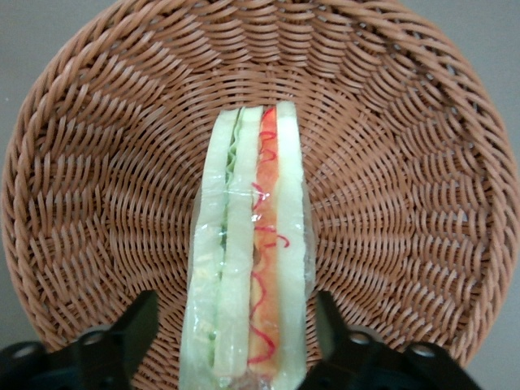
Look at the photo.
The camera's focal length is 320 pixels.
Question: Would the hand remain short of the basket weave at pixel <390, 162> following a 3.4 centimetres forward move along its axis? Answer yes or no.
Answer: Yes.

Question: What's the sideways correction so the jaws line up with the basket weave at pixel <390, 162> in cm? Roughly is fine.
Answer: Right by 10 centimetres.

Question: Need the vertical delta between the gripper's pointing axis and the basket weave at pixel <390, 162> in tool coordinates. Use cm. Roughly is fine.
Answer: Up by 7 centimetres.

